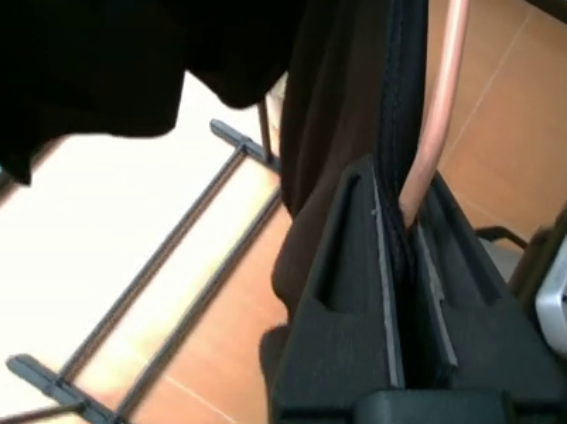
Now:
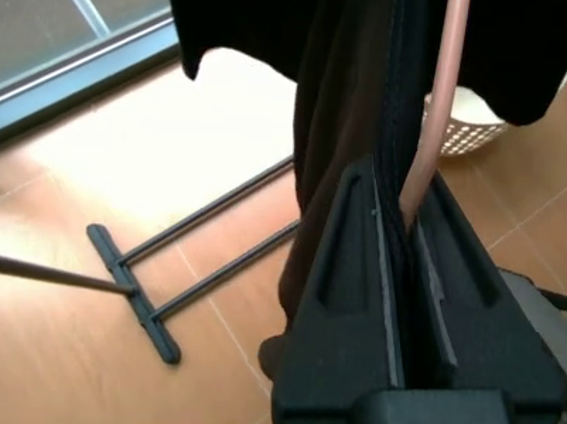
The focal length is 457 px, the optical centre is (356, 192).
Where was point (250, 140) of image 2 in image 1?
[145, 205]
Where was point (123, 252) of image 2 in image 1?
[57, 370]
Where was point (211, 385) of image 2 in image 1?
out of view
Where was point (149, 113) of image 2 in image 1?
[29, 221]
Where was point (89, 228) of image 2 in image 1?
[9, 362]
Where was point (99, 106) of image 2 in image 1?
out of view
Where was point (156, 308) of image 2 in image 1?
[113, 410]
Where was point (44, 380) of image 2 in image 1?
out of view
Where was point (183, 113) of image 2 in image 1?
[65, 207]
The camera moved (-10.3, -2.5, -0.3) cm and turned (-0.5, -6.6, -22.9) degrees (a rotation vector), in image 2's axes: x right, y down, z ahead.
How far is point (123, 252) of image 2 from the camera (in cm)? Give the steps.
Same point in image 1: (57, 370)
Lens distortion: too large to triangulate
Depth by eye ≈ 121.5 cm
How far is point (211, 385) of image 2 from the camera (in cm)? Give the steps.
Same point in image 1: out of view, so can't triangulate
Depth by eye ≈ 115.6 cm
